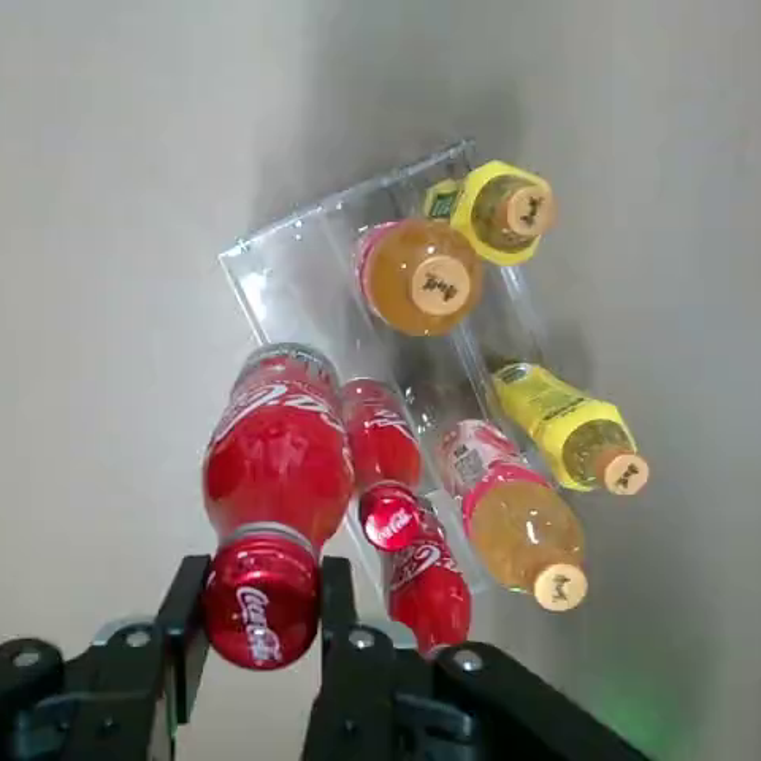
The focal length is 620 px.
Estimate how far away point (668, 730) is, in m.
0.703
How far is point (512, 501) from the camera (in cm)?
39.0
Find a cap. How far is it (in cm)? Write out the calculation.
Pixel: (260, 595)
Endpoints: (260, 530), (260, 669)
Apparent size = 669 - 530 = 139 px
Physical size: about 3.1 cm
Depth = focal length * physical size / apparent size = 620 * 3.1 / 139 = 13.8 cm
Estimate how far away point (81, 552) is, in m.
0.669
